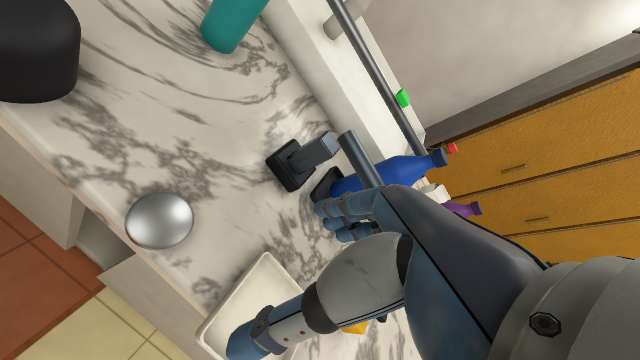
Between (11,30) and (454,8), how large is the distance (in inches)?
113.36

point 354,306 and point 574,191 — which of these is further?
point 574,191

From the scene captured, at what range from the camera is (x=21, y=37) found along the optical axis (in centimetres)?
18.3

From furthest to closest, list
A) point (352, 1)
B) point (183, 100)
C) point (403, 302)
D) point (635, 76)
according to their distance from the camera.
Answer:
1. point (635, 76)
2. point (352, 1)
3. point (183, 100)
4. point (403, 302)

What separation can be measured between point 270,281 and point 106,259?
822 mm

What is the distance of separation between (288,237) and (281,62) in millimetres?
419

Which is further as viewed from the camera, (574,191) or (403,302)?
(574,191)

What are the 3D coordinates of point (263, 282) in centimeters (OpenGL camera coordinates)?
(-8.4, -15.3, -34.3)

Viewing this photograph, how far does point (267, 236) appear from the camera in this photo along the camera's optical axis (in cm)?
37.7

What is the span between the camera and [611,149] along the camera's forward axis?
172.5 centimetres

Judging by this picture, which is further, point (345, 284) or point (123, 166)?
point (123, 166)

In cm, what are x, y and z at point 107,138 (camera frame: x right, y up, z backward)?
(-24.6, 4.8, -26.8)

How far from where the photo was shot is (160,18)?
0.366m

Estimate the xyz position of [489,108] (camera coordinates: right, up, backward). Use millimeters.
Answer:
(1540, 649, -2095)

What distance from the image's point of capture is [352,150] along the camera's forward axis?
1.135 ft

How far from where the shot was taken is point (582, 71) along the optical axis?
1.677 metres

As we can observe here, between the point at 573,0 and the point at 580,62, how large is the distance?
1.679 ft

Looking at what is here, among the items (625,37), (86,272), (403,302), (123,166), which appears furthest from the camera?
(625,37)

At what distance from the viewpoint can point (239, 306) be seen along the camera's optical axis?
12.14 inches

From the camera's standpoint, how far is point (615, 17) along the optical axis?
179.4 centimetres

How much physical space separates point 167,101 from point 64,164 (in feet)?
0.467

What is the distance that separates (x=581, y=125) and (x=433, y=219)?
2561 mm

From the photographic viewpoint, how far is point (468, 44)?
224.0 cm
